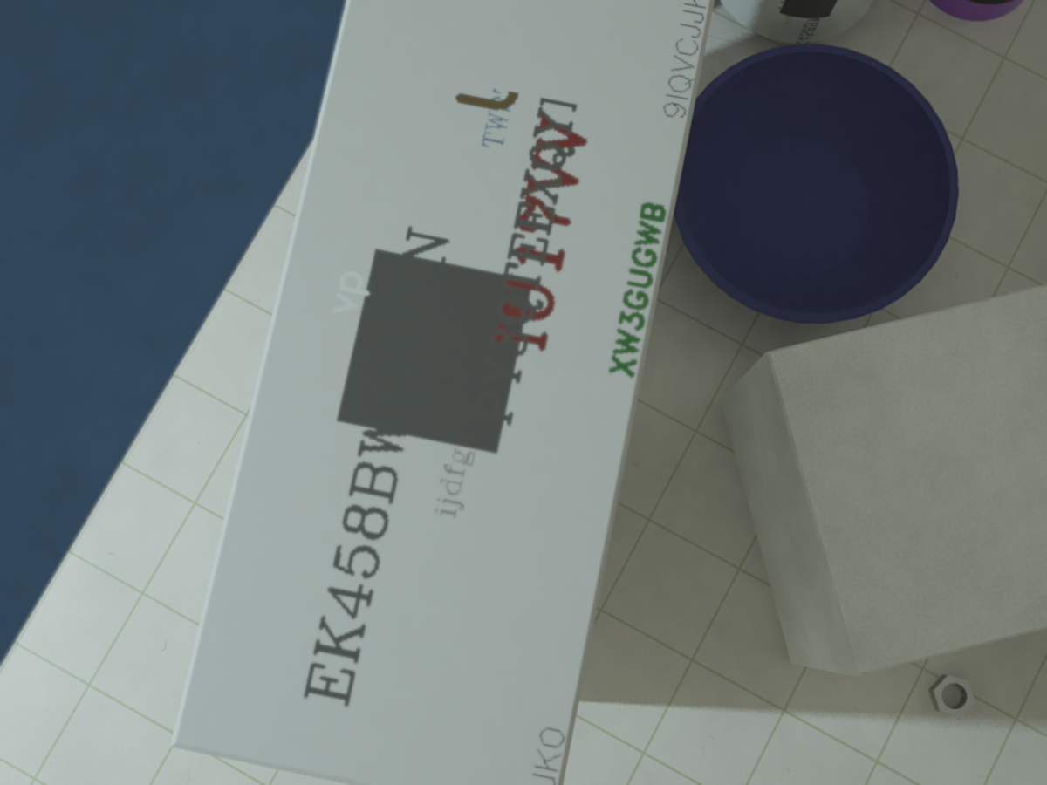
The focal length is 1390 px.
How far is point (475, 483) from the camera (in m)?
0.21
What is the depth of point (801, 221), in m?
0.51
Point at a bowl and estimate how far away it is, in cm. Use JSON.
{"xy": [816, 184], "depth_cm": 51.7}
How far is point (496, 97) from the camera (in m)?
0.22
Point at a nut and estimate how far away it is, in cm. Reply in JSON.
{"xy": [964, 695], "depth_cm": 48.8}
